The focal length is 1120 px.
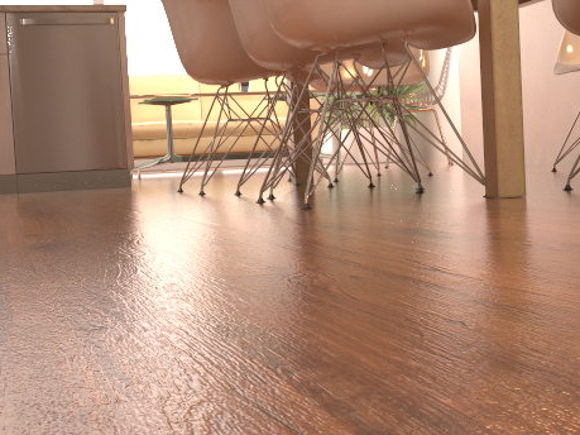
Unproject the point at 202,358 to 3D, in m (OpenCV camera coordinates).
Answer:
(-0.06, 0.10, 0.78)

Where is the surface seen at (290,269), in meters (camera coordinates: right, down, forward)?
(0.00, 0.06, 1.32)

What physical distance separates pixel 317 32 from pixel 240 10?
78cm

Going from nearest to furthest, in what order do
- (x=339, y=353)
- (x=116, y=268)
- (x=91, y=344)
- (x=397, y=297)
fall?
(x=339, y=353) → (x=91, y=344) → (x=397, y=297) → (x=116, y=268)

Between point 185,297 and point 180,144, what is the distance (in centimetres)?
790

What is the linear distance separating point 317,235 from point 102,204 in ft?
6.28

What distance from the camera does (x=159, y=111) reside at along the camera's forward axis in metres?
9.47

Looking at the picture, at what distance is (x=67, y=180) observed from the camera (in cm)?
556

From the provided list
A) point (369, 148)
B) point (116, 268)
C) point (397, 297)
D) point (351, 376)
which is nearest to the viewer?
point (351, 376)

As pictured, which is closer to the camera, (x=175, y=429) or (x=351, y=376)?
(x=175, y=429)

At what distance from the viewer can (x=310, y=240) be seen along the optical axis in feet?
5.67

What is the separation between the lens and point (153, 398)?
66cm

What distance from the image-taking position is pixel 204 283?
48.2 inches

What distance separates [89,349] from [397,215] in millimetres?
1448

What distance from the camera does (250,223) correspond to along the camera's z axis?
2.25 m

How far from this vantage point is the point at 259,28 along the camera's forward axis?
3.46 m

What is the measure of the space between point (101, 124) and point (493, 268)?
4531 millimetres

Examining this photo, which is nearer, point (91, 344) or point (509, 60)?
point (91, 344)

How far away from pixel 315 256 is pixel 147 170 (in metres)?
9.38

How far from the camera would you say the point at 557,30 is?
5.89 metres

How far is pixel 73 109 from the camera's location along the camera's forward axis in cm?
553

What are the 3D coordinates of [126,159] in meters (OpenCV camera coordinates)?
(-0.85, -0.30, 5.94)

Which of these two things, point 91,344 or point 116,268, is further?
point 116,268
